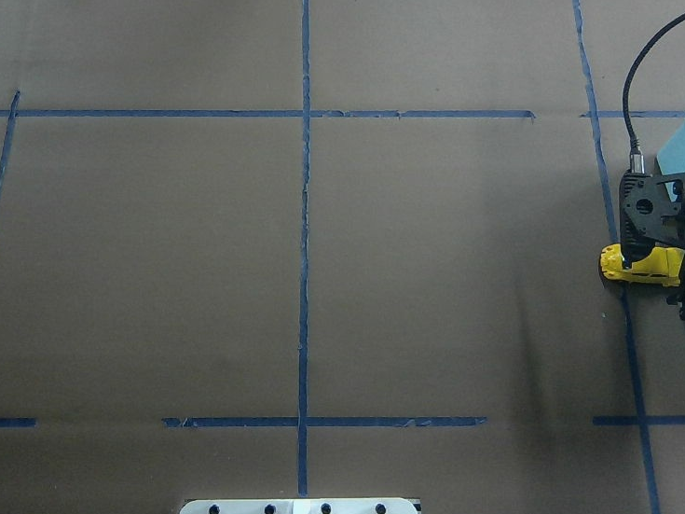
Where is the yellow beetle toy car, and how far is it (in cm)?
(661, 267), 78.7 cm
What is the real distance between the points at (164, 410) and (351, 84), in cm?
48.9
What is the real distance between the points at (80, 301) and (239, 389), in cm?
22.4
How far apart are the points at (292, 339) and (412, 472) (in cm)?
20.3
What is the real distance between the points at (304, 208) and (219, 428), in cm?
28.6
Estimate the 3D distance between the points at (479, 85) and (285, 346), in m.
0.450
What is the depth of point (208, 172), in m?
0.866
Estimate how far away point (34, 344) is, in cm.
78.7
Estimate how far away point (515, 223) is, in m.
0.849
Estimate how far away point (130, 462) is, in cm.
73.9
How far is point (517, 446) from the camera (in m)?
0.750
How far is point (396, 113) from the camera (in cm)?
89.7
